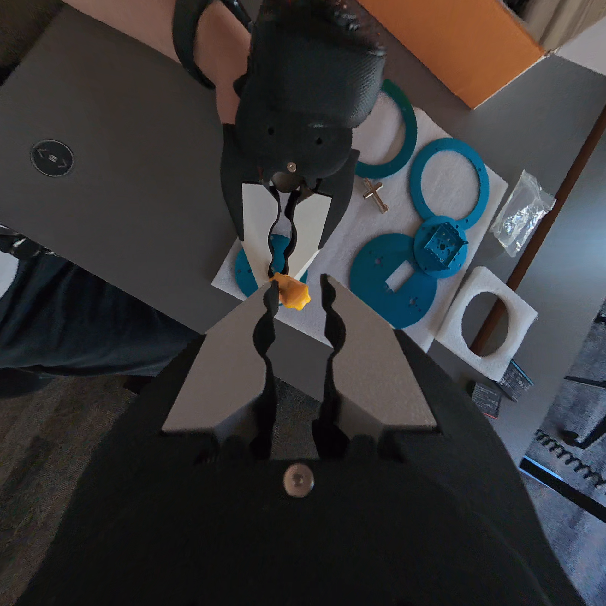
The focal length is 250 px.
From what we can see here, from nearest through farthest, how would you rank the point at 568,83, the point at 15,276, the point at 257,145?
the point at 257,145 < the point at 15,276 < the point at 568,83

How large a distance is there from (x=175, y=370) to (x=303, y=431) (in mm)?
1095

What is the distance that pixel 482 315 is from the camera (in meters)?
0.359

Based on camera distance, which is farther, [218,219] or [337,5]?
[218,219]

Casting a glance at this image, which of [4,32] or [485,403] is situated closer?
[485,403]

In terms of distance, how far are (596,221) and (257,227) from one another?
536mm

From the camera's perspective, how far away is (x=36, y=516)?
86.8cm

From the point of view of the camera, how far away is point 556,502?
134.1 centimetres

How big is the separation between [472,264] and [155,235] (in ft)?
1.302

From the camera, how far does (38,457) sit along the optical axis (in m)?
0.864

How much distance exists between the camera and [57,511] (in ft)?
2.888

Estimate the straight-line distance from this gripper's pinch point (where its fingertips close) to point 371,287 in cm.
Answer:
18.5

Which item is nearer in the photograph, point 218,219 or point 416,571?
point 416,571

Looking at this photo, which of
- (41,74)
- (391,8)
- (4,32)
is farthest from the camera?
(4,32)

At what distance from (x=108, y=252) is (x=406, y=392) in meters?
0.302

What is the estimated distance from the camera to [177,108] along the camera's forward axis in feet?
0.865

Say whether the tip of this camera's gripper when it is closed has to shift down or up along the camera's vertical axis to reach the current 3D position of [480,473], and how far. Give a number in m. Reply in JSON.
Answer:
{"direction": "down", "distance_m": 0.050}

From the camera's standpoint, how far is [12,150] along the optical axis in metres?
0.236

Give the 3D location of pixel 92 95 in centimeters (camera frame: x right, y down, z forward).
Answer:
(-20.5, -20.2, 24.8)

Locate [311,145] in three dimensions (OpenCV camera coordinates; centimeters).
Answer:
(0.6, -9.8, 15.9)

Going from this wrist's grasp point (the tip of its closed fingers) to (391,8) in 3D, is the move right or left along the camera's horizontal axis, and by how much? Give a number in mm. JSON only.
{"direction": "right", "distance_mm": 102}

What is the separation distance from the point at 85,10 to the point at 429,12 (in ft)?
1.109

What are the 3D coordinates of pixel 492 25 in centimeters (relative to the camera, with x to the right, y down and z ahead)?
(19.0, -27.8, 25.5)

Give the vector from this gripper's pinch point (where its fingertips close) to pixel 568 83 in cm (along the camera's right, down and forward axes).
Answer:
(38.9, -30.7, 21.9)

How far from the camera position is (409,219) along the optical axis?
0.324 meters

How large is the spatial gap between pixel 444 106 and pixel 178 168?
0.342 metres

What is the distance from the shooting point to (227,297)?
0.283 metres
